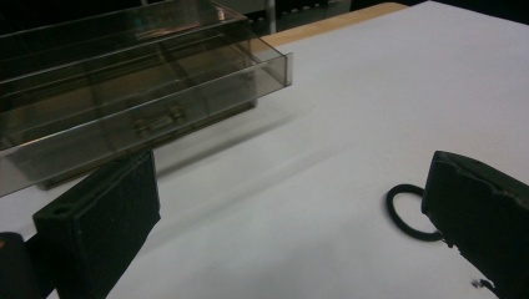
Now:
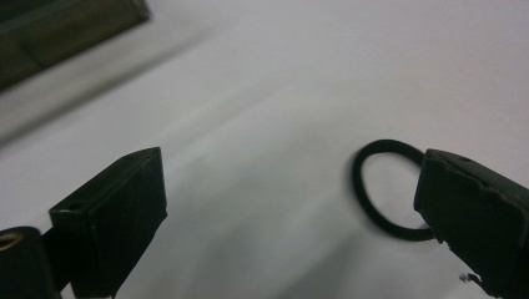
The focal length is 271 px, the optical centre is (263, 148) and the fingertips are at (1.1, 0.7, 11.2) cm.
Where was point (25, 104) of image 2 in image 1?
[183, 148]
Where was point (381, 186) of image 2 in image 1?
[406, 211]
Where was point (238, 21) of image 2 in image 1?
[311, 111]
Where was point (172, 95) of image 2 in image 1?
[271, 151]
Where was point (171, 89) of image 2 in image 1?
[270, 147]
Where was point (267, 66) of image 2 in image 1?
[330, 138]
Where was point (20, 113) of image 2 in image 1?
[180, 154]
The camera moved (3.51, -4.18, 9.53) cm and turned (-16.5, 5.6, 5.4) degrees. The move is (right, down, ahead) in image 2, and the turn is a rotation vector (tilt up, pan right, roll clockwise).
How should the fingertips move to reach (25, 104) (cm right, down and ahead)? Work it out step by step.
Match in image 1: (183, 148)
Lens distortion: small
Corrected for the turn = (183, 148) rotated by (16.5, -5.6, -5.4) degrees = (146, 76)
Shift in x = 146 − 25 = 121 px
Pixels from centre = 146 − 263 = -117 px
Depth = (focal length × move right − pixels from centre × move ahead) ÷ shift = (271 × 3.51 − (-117) × 9.53) ÷ 121 = (951.21 − (-1115.01)) ÷ 121 = 2066.22 ÷ 121 = 17.1 cm
Right of the camera ≈ -15.2 cm
Down from the camera ≈ -2.9 cm
From the fingertips = (right, down, depth) − fingertips = (-15.2, -2.9, 17.1) − (1.1, 0.7, 11.2) = (-16.3, -3.6, 5.9) cm
Between the fingers? no
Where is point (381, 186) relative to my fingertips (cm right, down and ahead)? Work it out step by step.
Match in image 1: (406, 211)
Lens distortion: small
Corrected for the turn = (406, 211) rotated by (16.5, -5.6, -5.4) degrees = (373, 119)
Shift in y = 119 − 186 = -67 px
Pixels from centre = 119 − 148 = -29 px
Depth = (focal length × move down − pixels from centre × move ahead) ÷ shift = (271 × (-4.18) − (-29) × 9.53) ÷ (-67) = (-1132.78 − (-276.37)) ÷ (-67) = -856.41 ÷ (-67) = 12.8 cm
Right of the camera = (x − centre x) × depth ÷ focal length = (381 − 263) × 12.8 ÷ 271 = 5.6 cm
Down from the camera = (y − centre y) × depth ÷ focal length = (186 − 148) × 12.8 ÷ 271 = 1.8 cm
From the fingertips = (right, down, depth) − fingertips = (5.6, 1.8, 12.8) − (1.1, 0.7, 11.2) = (4.5, 1.1, 1.6) cm
Between the fingers? maybe
